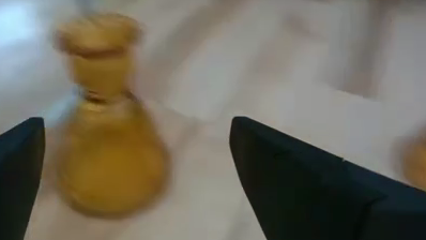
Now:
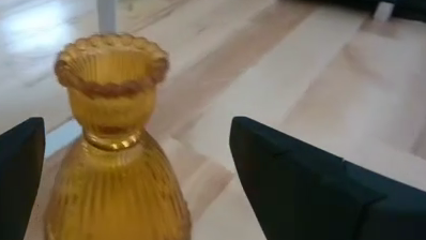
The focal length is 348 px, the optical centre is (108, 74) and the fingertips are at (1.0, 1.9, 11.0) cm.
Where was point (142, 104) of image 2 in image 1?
[128, 64]
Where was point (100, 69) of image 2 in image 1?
[93, 38]
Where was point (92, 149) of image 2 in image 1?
[90, 106]
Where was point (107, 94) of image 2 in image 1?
[101, 56]
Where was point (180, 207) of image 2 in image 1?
[162, 149]
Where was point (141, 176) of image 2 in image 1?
[130, 126]
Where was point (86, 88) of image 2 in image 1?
[84, 53]
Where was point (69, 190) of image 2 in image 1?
[75, 141]
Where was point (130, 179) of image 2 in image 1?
[121, 128]
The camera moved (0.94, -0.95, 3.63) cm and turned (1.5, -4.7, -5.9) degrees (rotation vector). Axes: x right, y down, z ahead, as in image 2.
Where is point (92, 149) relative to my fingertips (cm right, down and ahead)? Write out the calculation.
Match in image 1: (90, 106)
Lens distortion: small
Without the rotation = (90, 106) rotated by (-1.5, 4.7, 5.9) degrees = (115, 115)
Shift in y = 115 − 149 = -34 px
Pixels from centre = 115 − 74 = 41 px
Depth = (focal length × move down − pixels from centre × move ahead) / shift = (348 × (-0.95) − 41 × 3.63) / (-34) = (-330.6 − 148.83) / (-34) = -479.43 / (-34) = 14.1 cm
Right of the camera = (x − centre x) × depth / focal length = (92 − 108) × 14.1 / 348 = -0.6 cm
Down from the camera = (y − centre y) × depth / focal length = (149 − 74) × 14.1 / 348 = 3.0 cm
Offset = (right, down, depth) − fingertips = (-0.6, 3.0, 14.1) − (1.0, 1.9, 11.0) = (-1.6, 1.1, 3.1) cm
Between the fingers? no
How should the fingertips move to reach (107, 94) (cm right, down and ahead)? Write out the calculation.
Match in image 1: (101, 56)
Lens distortion: small
Without the rotation = (101, 56) rotated by (-1.5, 4.7, 5.9) degrees = (131, 66)
Shift in y = 66 − 94 = -28 px
Pixels from centre = 66 − 74 = -8 px
Depth = (focal length × move down − pixels from centre × move ahead) / shift = (348 × (-0.95) − (-8) × 3.63) / (-28) = (-330.6 − (-29.04)) / (-28) = -301.56 / (-28) = 10.8 cm
Right of the camera = (x − centre x) × depth / focal length = (107 − 108) × 10.8 / 348 = 0.0 cm
Down from the camera = (y − centre y) × depth / focal length = (94 − 74) × 10.8 / 348 = 0.6 cm
Offset = (right, down, depth) − fingertips = (0.0, 0.6, 10.8) − (1.0, 1.9, 11.0) = (-1.0, -1.3, -0.2) cm
Between the fingers? maybe
